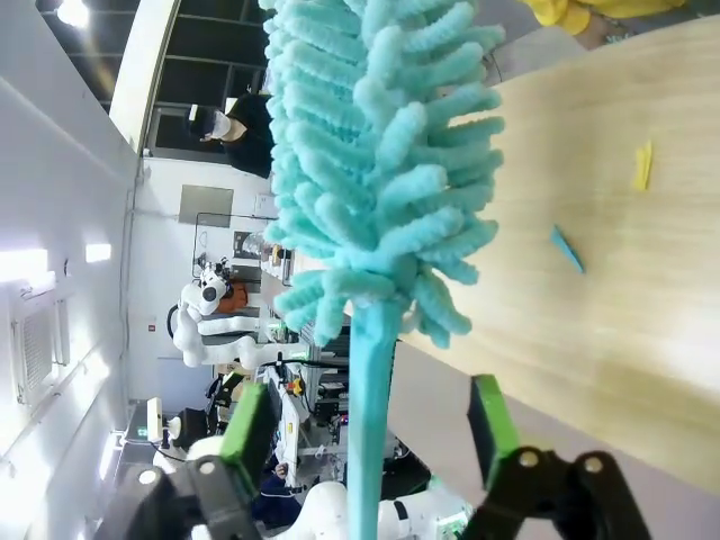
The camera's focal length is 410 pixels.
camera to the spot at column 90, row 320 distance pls 385 centimetres.
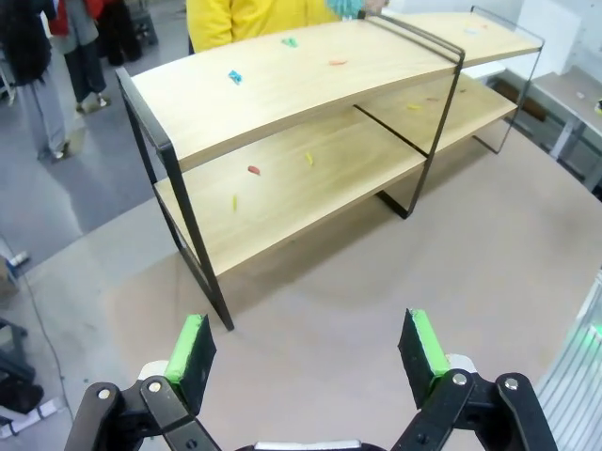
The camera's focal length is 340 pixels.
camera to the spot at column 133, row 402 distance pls 9 centimetres.
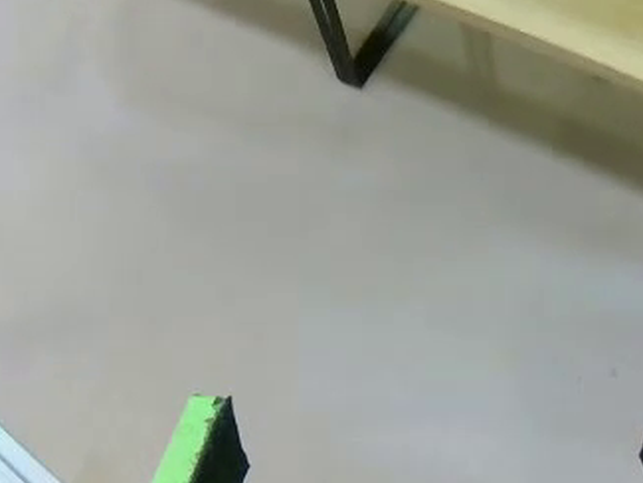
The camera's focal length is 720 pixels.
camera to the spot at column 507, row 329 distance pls 51 centimetres.
